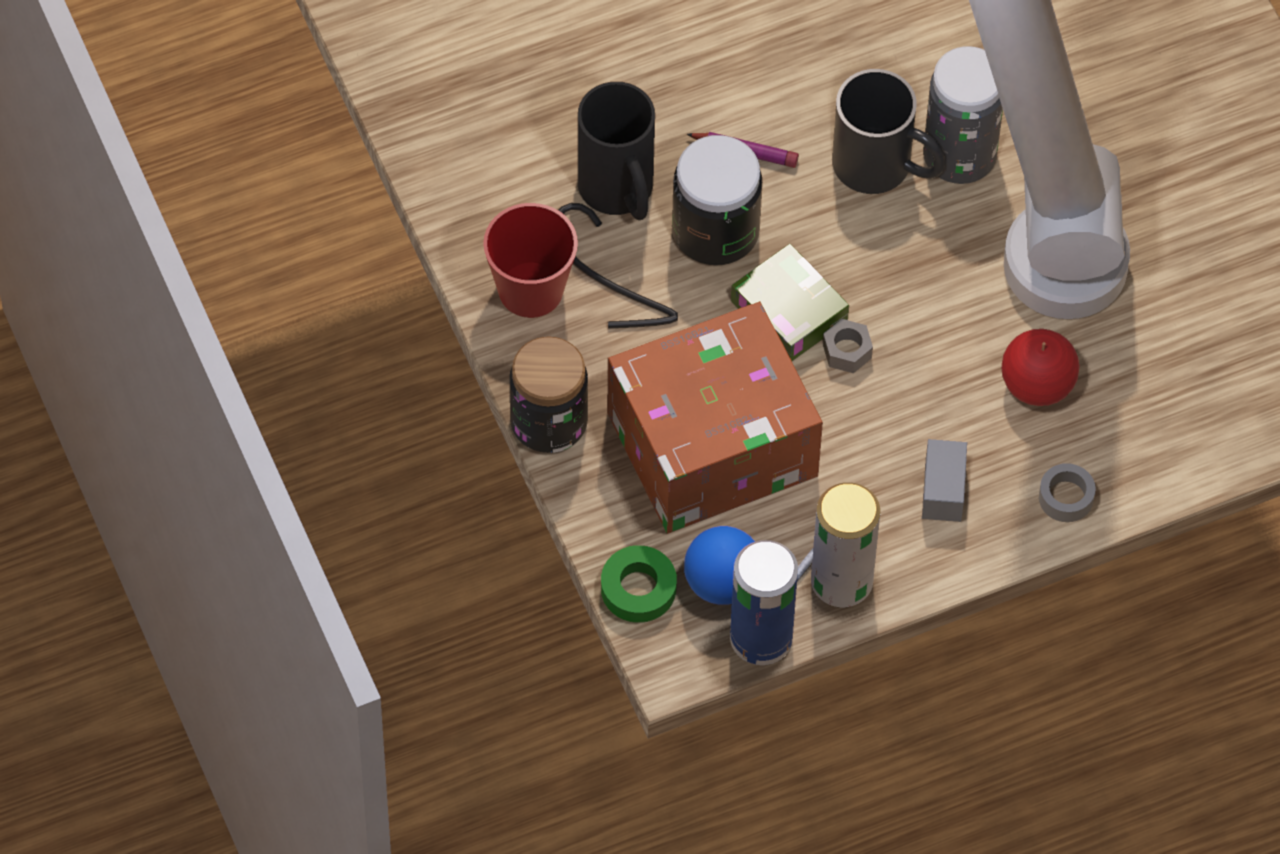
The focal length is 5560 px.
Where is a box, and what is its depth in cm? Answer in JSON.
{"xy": [792, 299], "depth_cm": 482.6}
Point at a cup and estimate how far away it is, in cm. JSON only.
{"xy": [530, 257], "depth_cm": 486.5}
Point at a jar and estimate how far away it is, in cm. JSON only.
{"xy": [964, 115], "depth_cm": 481.8}
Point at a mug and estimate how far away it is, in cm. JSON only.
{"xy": [878, 133], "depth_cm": 493.9}
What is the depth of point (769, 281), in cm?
483.5
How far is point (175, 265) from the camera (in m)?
4.570
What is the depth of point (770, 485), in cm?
475.1
